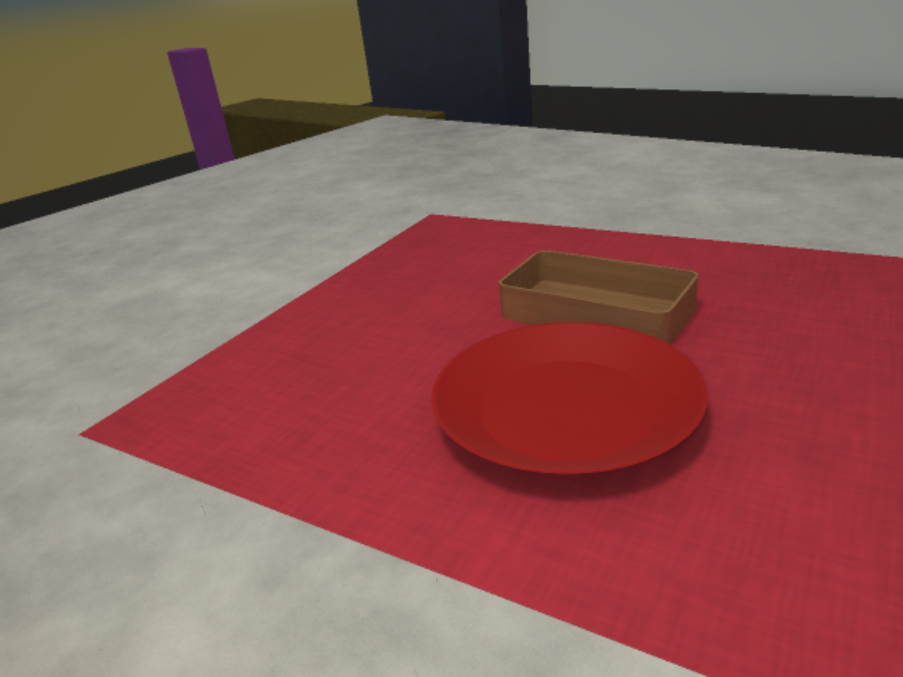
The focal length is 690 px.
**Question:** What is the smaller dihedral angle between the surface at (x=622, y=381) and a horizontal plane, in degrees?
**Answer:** 1 deg

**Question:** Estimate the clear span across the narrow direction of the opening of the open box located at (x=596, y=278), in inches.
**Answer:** 2.8 in

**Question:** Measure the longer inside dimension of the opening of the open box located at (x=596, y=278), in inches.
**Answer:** 5.1 in

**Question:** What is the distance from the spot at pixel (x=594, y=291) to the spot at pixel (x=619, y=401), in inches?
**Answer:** 6.4 in

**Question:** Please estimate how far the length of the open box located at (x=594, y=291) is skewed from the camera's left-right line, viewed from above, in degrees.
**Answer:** 34 deg

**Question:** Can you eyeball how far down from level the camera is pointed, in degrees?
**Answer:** 29 deg

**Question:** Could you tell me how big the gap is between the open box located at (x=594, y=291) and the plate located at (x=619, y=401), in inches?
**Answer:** 0.5 in

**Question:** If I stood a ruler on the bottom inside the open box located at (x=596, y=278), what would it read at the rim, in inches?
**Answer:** 1.0 in

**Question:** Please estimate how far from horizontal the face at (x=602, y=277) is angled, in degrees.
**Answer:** 90 deg

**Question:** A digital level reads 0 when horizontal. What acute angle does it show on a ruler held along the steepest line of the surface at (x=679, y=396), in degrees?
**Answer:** 30 deg

